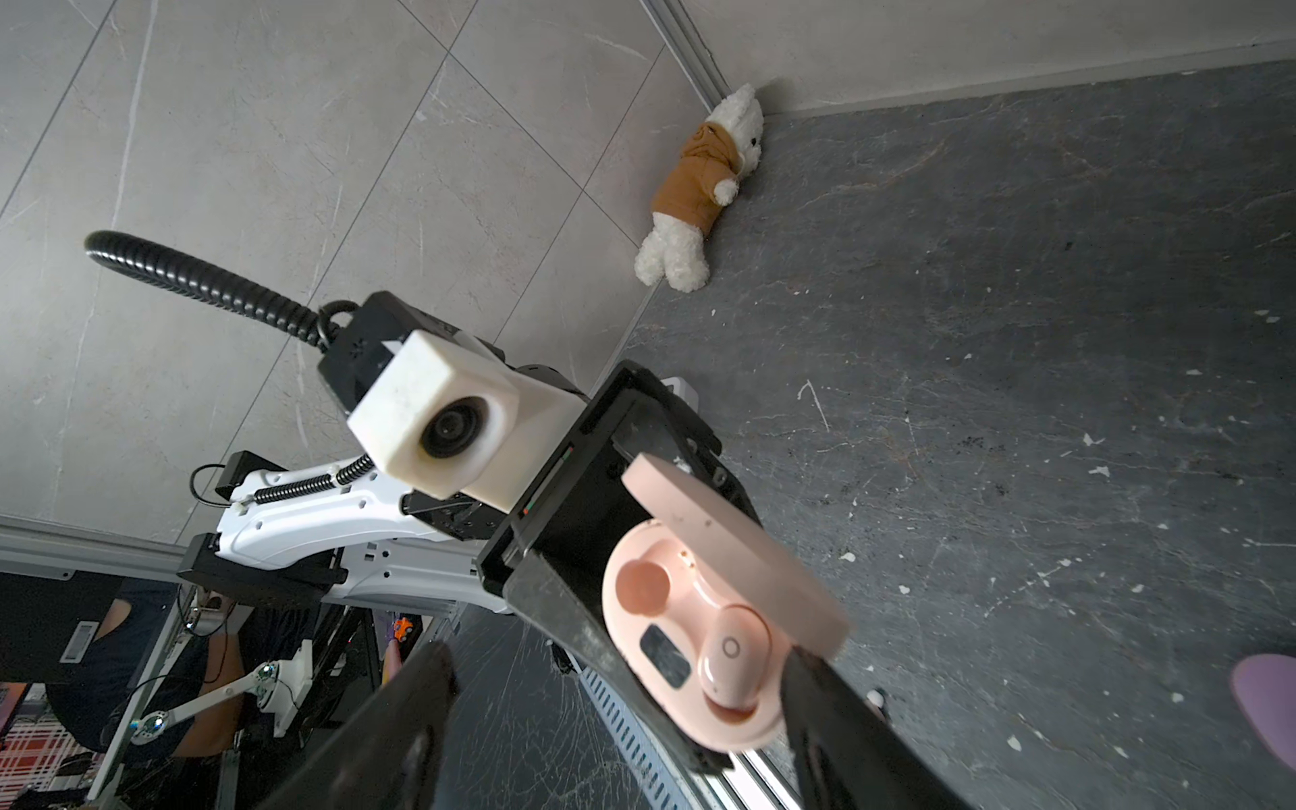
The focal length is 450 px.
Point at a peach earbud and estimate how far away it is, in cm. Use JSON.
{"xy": [736, 648], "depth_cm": 10.8}
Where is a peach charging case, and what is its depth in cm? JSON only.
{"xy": [668, 558], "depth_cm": 13.3}
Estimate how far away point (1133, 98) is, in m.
0.429
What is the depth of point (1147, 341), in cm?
36.1
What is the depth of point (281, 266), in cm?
58.5
